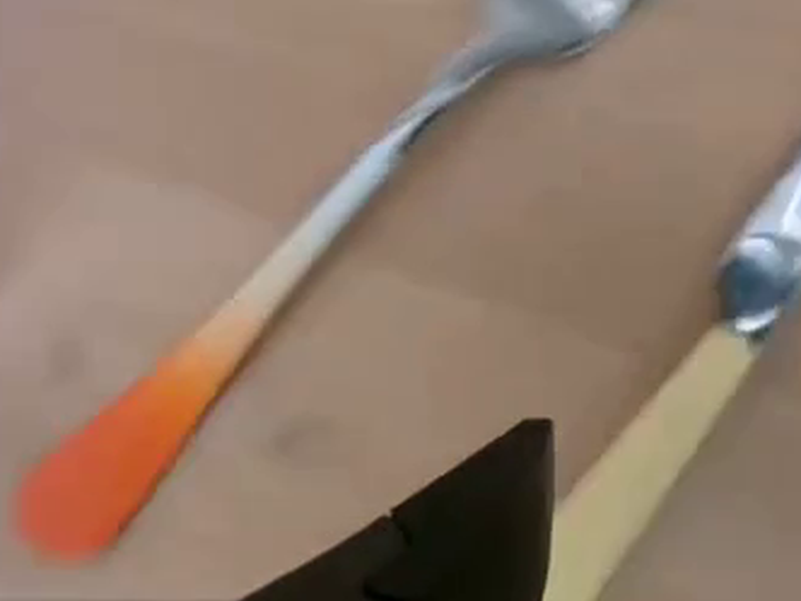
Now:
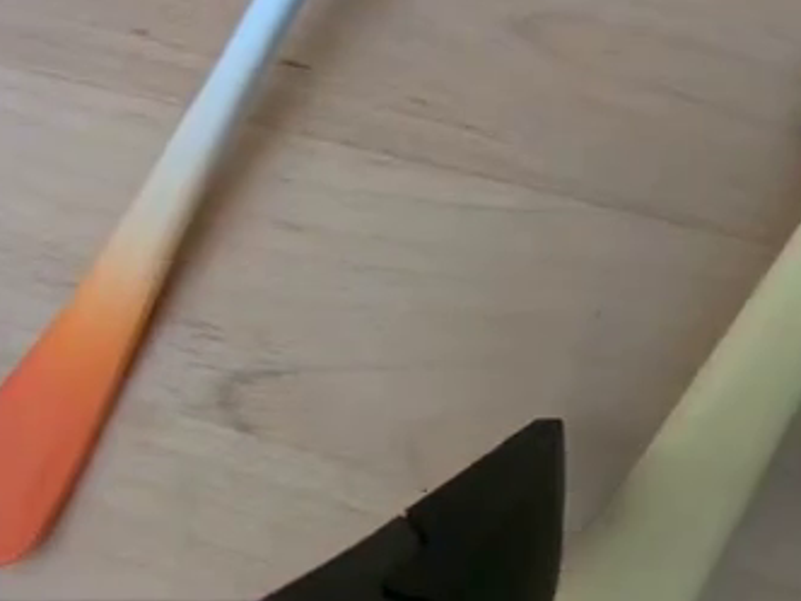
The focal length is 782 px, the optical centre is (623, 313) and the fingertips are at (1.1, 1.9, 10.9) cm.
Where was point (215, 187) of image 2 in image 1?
[301, 288]
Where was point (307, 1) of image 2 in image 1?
[396, 166]
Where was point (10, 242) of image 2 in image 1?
[118, 310]
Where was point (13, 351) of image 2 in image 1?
[109, 390]
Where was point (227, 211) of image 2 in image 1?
[304, 307]
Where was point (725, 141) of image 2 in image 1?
[651, 289]
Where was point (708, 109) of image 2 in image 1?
[645, 265]
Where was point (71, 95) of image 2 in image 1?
[196, 208]
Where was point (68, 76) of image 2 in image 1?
[197, 194]
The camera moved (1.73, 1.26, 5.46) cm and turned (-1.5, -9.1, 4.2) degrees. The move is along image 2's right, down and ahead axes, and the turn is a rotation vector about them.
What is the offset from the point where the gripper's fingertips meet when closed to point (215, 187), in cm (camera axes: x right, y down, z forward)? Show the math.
In image 1: (301, 288)
Lens distortion: small
With the camera's turn undone = (301, 288) rotated by (1.5, 9.1, -4.2) degrees = (437, 287)
Disparity in x = 437 - 215 = 222 px
Pixels from centre = 437 - 623 = -186 px
Depth = (focal length × move right - pixels from centre × move ahead) / disparity = (782 × 1.73 - (-186) × 5.46) / 222 = (1352.86 - (-1015.56)) / 222 = 2368.42 / 222 = 10.7 cm
Right of the camera = (x - centre x) × depth / focal length = (215 - 623) × 10.7 / 782 = -5.6 cm
Down from the camera = (y - centre y) × depth / focal length = (187 - 313) × 10.7 / 782 = -1.7 cm
Offset = (right, down, depth) - fingertips = (-5.6, -1.7, 10.7) - (1.1, 1.9, 10.9) = (-6.7, -3.6, -0.2) cm
Between the fingers? no
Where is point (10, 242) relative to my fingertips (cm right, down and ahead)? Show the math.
In image 1: (118, 310)
Lens distortion: small
With the camera's turn undone = (118, 310) rotated by (1.5, 9.1, -4.2) degrees = (279, 320)
Disparity in x = 279 - 10 = 269 px
Pixels from centre = 279 - 623 = -344 px
Depth = (focal length × move right - pixels from centre × move ahead) / disparity = (782 × 1.73 - (-344) × 5.46) / 269 = (1352.86 - (-1878.24)) / 269 = 3231.1 / 269 = 12.0 cm
Right of the camera = (x - centre x) × depth / focal length = (10 - 623) × 12.0 / 782 = -9.4 cm
Down from the camera = (y - centre y) × depth / focal length = (242 - 313) × 12.0 / 782 = -1.1 cm
Offset = (right, down, depth) - fingertips = (-9.4, -1.1, 12.0) - (1.1, 1.9, 10.9) = (-10.5, -3.0, 1.1) cm
Between the fingers? no
